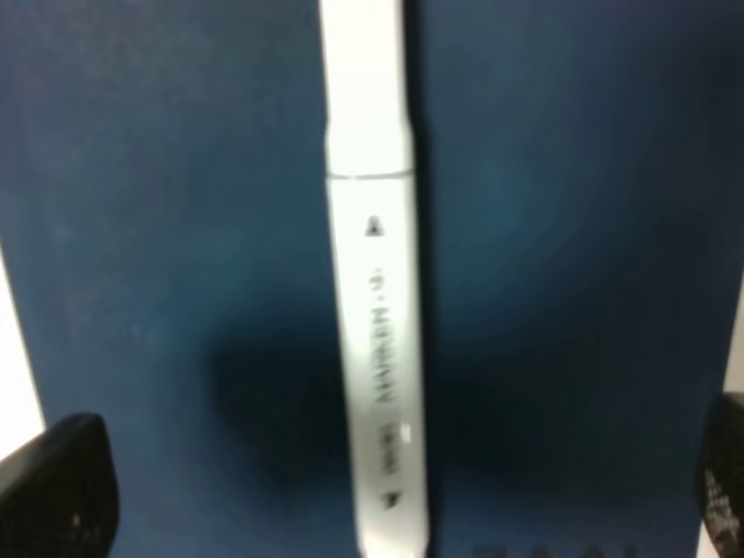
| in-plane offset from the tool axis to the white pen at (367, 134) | left: 5 mm and up: 51 mm |
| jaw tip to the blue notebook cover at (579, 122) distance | 72 mm |
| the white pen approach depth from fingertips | 26 mm |
